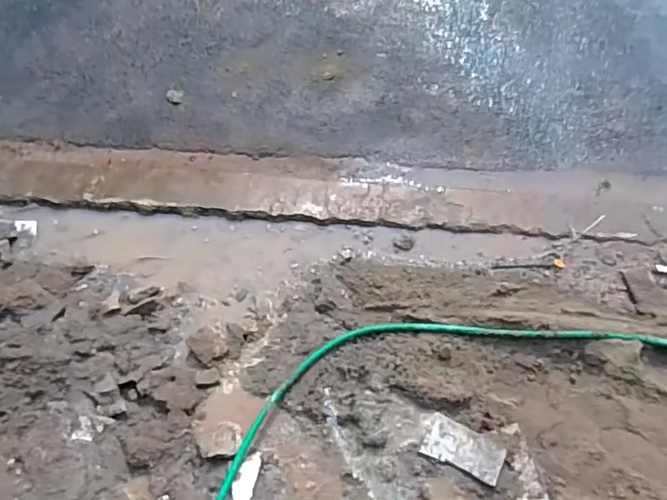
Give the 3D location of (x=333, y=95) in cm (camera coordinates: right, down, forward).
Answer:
(0.0, -58.6, 203.0)

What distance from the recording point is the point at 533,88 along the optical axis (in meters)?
2.040

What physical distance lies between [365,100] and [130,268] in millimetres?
1031

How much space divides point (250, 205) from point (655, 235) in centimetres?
129.8

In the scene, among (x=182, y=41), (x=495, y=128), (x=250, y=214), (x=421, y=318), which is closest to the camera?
(x=421, y=318)

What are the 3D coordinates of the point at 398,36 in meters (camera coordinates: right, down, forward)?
(0.263, -0.860, 2.162)

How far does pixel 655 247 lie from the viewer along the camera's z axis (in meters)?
1.725

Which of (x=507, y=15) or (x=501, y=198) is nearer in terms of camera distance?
(x=501, y=198)

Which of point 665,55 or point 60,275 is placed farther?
point 665,55

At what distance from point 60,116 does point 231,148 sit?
2.146 ft

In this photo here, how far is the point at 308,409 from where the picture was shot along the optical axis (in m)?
1.413

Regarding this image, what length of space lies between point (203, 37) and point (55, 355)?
1364mm

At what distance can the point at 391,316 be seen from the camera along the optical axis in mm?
1550

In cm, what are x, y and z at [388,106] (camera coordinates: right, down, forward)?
(20.2, -53.4, 200.2)

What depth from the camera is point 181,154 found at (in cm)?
187.6

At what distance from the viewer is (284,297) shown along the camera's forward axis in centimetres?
163.8

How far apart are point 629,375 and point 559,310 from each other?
241 mm

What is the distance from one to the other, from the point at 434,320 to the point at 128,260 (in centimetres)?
96.0

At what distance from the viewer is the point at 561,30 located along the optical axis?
7.142 feet

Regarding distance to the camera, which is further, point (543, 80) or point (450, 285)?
point (543, 80)

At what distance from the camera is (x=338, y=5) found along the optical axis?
2251 mm

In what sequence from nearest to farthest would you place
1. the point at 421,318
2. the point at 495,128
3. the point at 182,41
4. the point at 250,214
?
1. the point at 421,318
2. the point at 250,214
3. the point at 495,128
4. the point at 182,41

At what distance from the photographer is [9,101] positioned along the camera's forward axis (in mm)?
1989
